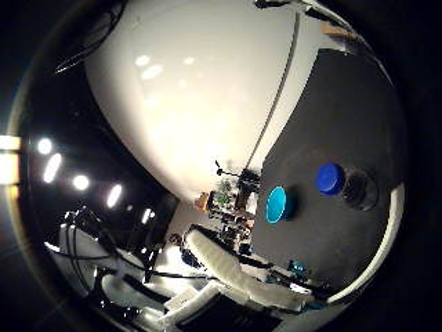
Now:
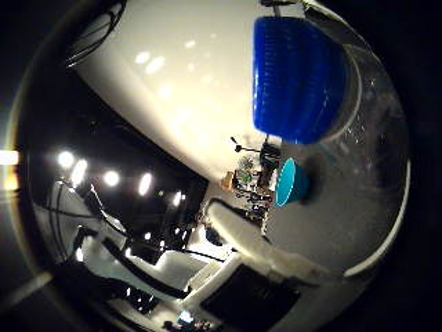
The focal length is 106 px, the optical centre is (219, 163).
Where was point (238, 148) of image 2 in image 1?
[219, 172]
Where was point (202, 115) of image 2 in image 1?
[191, 135]
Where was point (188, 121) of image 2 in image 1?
[175, 138]
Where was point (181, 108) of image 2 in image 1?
[171, 124]
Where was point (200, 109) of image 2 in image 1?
[191, 130]
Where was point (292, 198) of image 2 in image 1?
[282, 217]
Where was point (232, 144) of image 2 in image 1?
[215, 167]
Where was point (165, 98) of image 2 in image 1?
[157, 111]
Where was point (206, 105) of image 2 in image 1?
[198, 128]
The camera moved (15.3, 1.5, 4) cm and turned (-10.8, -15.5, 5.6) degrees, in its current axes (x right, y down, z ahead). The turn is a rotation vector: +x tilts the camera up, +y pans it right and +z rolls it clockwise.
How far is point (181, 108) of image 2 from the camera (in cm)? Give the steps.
Same point in image 1: (171, 124)
Lens distortion: too large to triangulate
Depth ≈ 119.4 cm
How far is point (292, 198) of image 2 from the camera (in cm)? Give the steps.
Same point in image 1: (282, 217)
Lens distortion: too large to triangulate
Depth ≈ 27.2 cm
